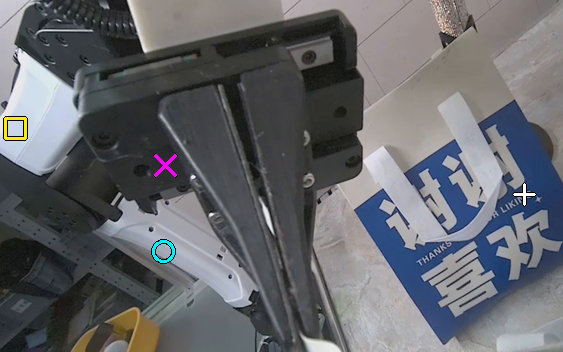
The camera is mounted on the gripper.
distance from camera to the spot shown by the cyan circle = 48 centimetres
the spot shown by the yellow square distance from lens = 34 centimetres
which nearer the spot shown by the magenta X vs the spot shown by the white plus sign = the spot shown by the magenta X
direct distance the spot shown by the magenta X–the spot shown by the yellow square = 23 centimetres
